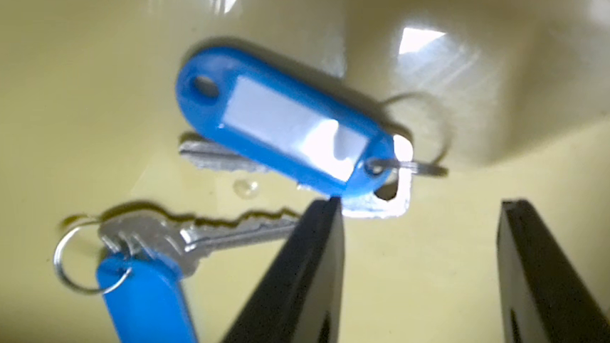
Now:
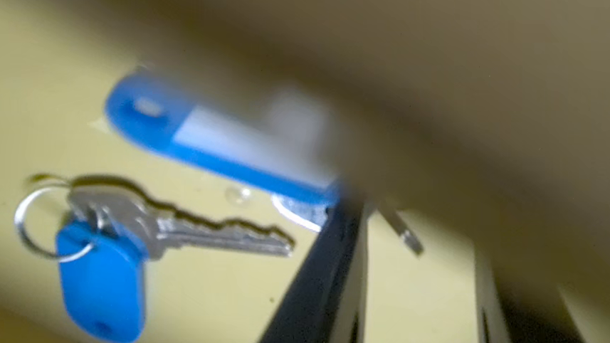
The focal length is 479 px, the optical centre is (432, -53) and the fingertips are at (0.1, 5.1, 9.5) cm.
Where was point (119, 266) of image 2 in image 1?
[158, 288]
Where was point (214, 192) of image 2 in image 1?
[225, 191]
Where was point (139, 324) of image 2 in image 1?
out of view
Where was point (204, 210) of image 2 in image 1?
[219, 211]
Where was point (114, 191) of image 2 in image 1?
[138, 214]
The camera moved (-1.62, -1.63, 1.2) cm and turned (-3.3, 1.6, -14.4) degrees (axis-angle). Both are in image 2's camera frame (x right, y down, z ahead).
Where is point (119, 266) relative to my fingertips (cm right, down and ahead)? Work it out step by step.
Match in image 1: (158, 288)
Lens distortion: small
Corrected for the turn = (158, 288) rotated by (3.3, -1.6, 14.4) degrees = (78, 176)
Shift in y = 176 − 266 = -90 px
Pixels from centre = 176 − (-53) = 229 px
Depth = (focal length × move down − pixels from centre × move ahead) / shift = (479 × (-1.63) − 229 × 1.2) / (-90) = (-780.77 − 274.8) / (-90) = -1055.57 / (-90) = 11.7 cm
Right of the camera ≈ -7.6 cm
Down from the camera ≈ 7.2 cm
From the fingertips = (right, down, depth) − fingertips = (-7.6, 7.2, 11.7) − (0.1, 5.1, 9.5) = (-7.7, 2.1, 2.2) cm
Would closing now pinch that exact spot? no
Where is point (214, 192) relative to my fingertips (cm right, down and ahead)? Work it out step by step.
Match in image 1: (225, 191)
Lens distortion: small
Corrected for the turn = (225, 191) rotated by (3.3, -1.6, 14.4) degrees = (164, 101)
Shift in y = 101 − 192 = -91 px
Pixels from centre = 101 − (-53) = 154 px
Depth = (focal length × move down − pixels from centre × move ahead) / shift = (479 × (-1.63) − 154 × 1.2) / (-91) = (-780.77 − 184.8) / (-91) = -965.57 / (-91) = 10.6 cm
Right of the camera ≈ -4.8 cm
Down from the camera ≈ 5.0 cm
From the fingertips = (right, down, depth) − fingertips = (-4.8, 5.0, 10.6) − (0.1, 5.1, 9.5) = (-4.9, -0.1, 1.1) cm
Would closing now pinch that exact spot? maybe
